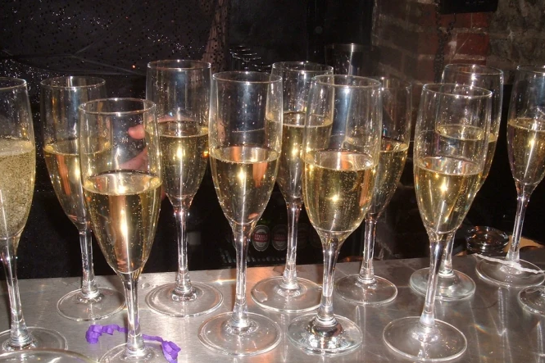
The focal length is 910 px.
The scene depth at the champagne flute at pixel column 125, row 214 is 25 inches.
Along the camera's viewing axis, the glass stem at pixel column 14, row 297 is 27 inches out.
The distance between the camera and the curly purple ribbon at pixel column 170, row 357 comes out to 26 inches.
The distance from the camera to pixel column 370, row 144 is 26 inches.
